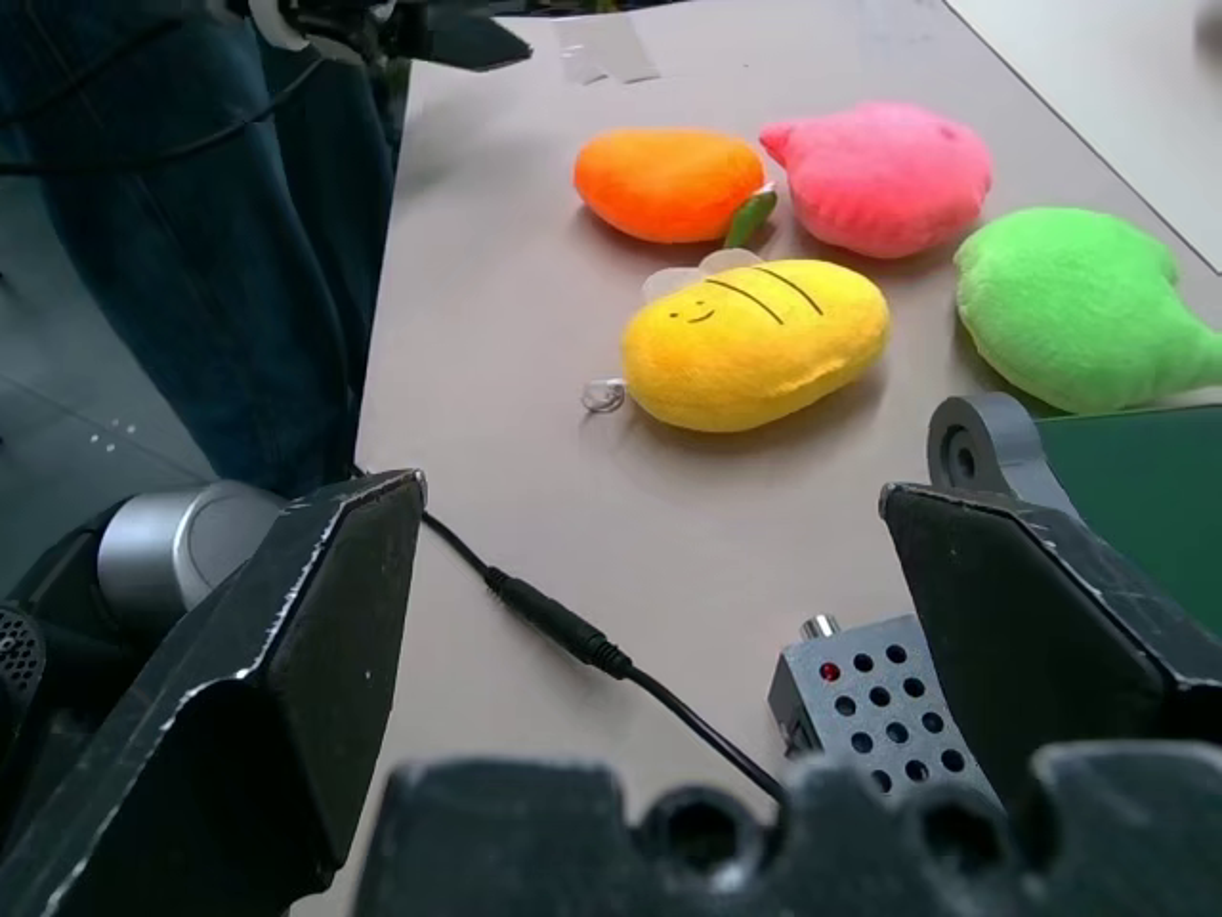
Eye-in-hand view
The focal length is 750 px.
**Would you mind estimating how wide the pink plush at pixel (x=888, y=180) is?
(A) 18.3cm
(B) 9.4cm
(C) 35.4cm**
B

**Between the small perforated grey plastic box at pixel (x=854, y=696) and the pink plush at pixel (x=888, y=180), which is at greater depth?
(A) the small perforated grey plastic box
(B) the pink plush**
B

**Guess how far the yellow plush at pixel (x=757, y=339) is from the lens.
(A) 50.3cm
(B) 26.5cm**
B

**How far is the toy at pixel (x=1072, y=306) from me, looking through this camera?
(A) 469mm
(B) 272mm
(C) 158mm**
B

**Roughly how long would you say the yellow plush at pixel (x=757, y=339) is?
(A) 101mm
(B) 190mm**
A

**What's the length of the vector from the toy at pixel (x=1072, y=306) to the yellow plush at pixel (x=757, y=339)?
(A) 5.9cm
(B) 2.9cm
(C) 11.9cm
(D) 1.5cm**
C

